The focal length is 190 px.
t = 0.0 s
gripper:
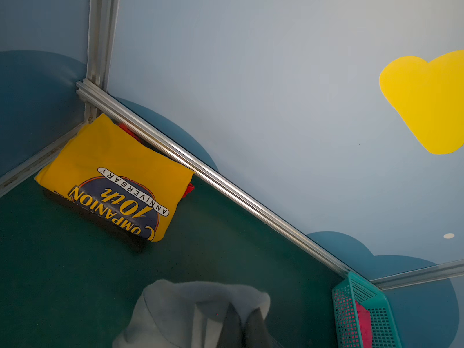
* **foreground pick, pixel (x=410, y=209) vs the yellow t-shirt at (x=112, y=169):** the yellow t-shirt at (x=112, y=169)
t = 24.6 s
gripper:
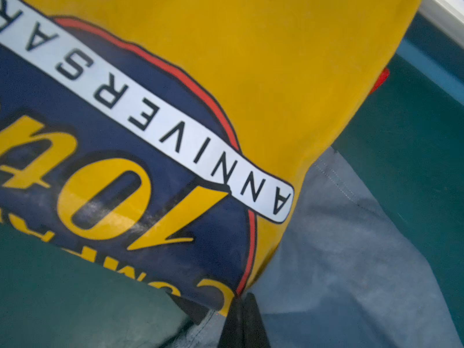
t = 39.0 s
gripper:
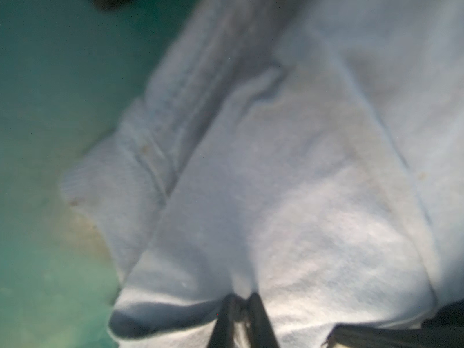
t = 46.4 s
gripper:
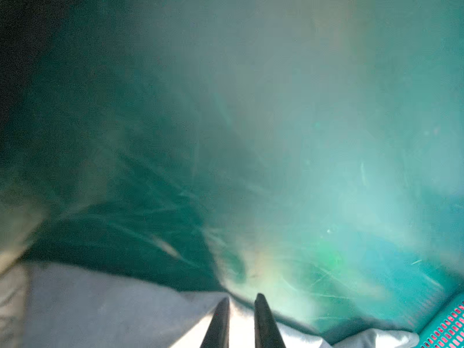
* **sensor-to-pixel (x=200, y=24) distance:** 5.1 cm
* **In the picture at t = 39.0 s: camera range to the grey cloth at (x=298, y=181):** 7.1 cm
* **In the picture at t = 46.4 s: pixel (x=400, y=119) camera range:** 9.0 cm
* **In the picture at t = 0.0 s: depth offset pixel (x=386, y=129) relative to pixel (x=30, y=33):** 8.5 cm
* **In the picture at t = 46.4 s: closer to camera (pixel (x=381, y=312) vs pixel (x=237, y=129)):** pixel (x=237, y=129)
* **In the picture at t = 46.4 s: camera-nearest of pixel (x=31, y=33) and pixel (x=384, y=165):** pixel (x=31, y=33)
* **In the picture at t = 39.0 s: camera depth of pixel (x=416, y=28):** 5.3 cm
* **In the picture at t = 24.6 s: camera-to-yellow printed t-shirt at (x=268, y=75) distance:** 9.9 cm
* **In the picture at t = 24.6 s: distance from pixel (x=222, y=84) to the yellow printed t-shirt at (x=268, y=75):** 2.4 cm
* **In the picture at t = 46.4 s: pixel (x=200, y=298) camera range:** 8.4 cm
